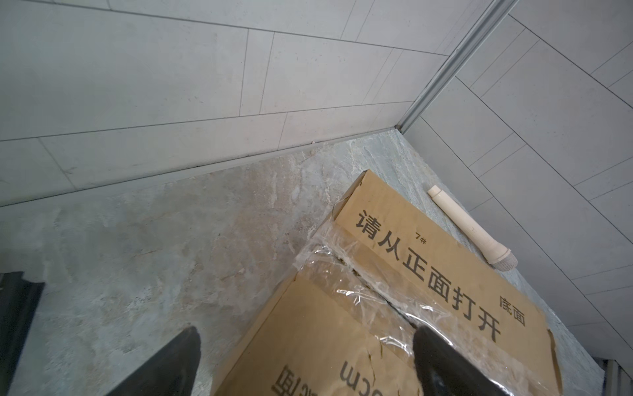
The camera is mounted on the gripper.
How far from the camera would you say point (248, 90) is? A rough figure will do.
approx. 34 cm

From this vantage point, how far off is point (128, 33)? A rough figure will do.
approx. 22 cm

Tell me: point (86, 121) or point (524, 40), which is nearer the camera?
point (86, 121)

